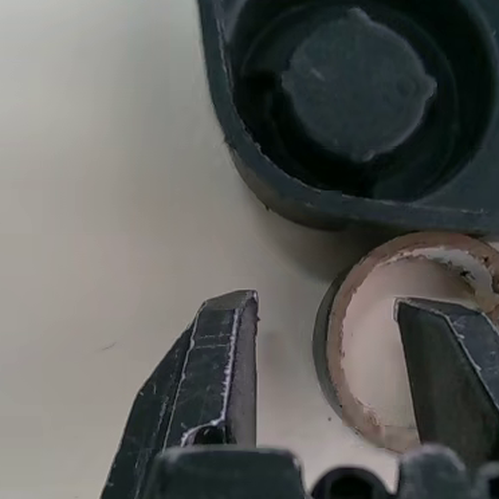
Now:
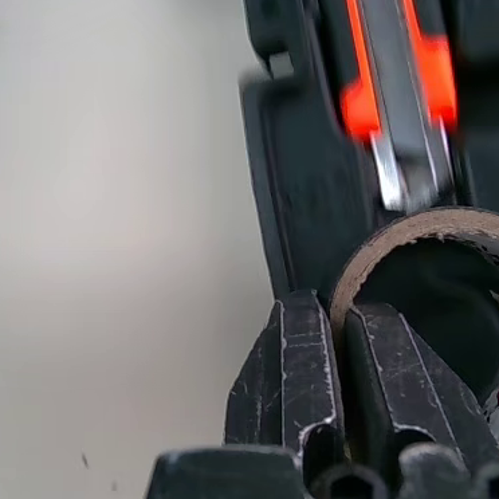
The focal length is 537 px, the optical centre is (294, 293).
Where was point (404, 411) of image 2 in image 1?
on the gripper
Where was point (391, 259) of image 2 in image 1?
on the gripper
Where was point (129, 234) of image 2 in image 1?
out of view
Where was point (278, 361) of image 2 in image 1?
on the gripper
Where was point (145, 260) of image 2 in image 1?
out of view
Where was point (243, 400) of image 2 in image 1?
on the gripper
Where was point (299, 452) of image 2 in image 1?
on the gripper
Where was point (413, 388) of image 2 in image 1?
on the gripper
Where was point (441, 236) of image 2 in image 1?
on the gripper
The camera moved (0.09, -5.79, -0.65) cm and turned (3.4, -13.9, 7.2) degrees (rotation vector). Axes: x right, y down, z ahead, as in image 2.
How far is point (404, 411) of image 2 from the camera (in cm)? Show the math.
Same point in image 1: it moves with the camera, so can't triangulate
Depth ≈ 6.5 cm
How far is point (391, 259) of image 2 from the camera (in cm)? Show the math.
Same point in image 1: it moves with the camera, so can't triangulate
Depth ≈ 11.0 cm
